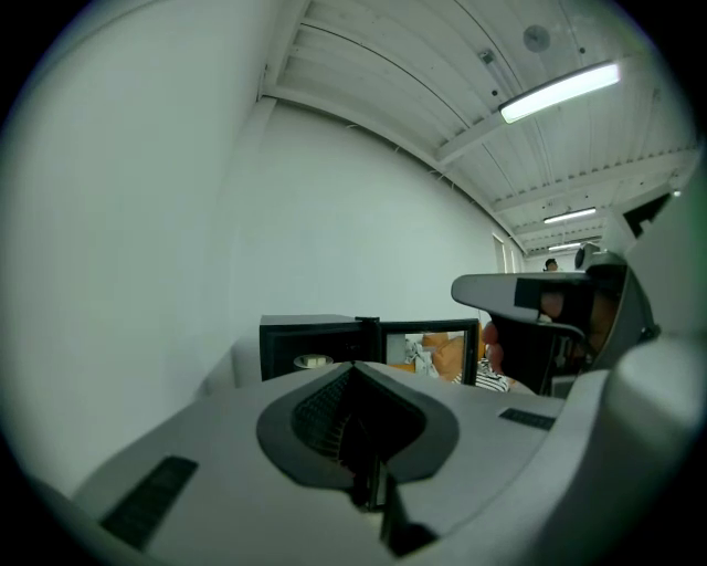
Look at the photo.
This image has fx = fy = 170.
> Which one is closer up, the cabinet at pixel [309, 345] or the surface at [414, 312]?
The cabinet at pixel [309, 345]
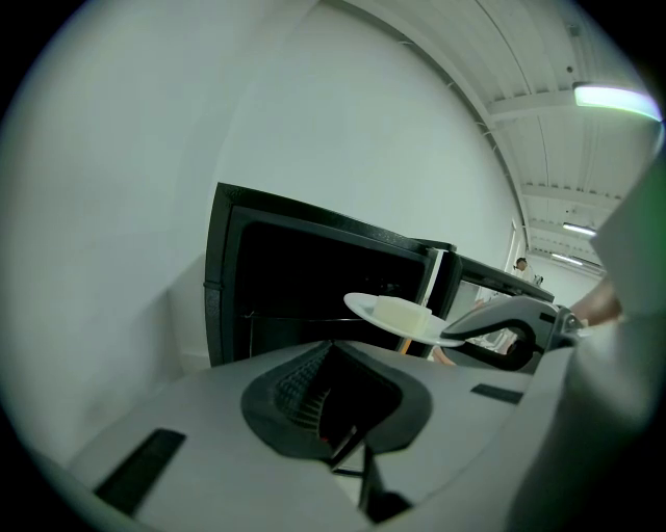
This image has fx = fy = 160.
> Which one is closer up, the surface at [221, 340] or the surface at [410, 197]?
The surface at [221, 340]
